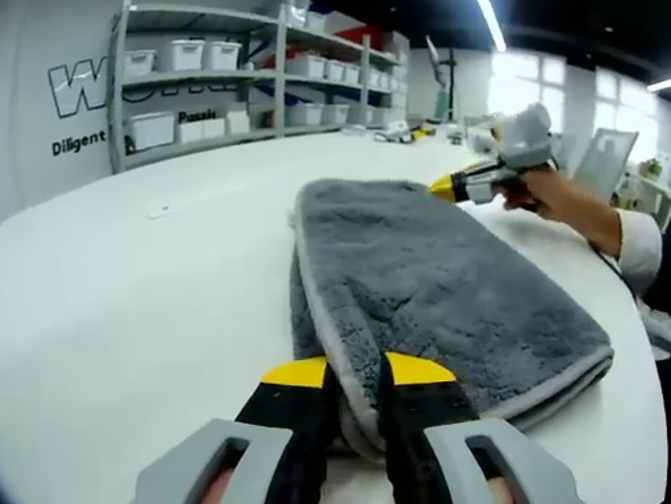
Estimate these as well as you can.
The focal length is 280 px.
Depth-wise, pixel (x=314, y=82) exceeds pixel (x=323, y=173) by 8 feet.
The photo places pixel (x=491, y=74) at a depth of 14 feet.
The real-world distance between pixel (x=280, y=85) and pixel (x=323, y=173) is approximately 7 feet.
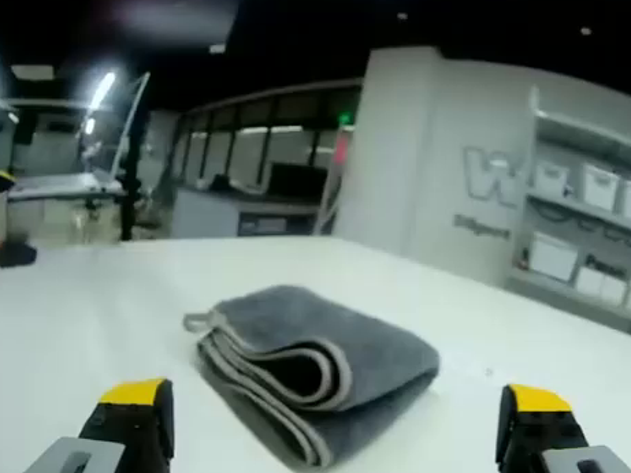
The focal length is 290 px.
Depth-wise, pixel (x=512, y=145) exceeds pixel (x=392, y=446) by 6 feet.
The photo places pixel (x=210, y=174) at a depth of 17 feet.
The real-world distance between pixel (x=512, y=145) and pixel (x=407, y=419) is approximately 8 feet.
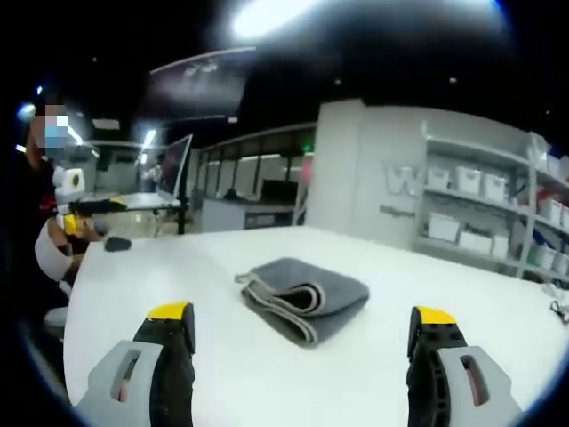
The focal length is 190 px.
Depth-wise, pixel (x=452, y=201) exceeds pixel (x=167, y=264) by 5 feet.
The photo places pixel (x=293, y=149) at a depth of 12 feet.
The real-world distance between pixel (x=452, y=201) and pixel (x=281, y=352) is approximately 9 feet.
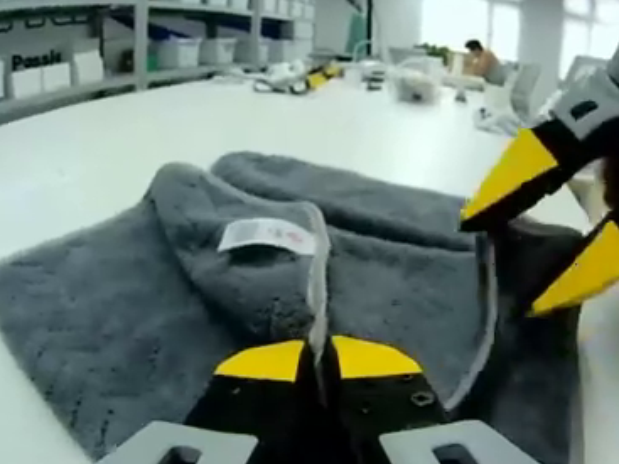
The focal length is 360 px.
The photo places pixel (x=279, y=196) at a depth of 1 foot.
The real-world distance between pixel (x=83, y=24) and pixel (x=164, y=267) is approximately 10 feet.
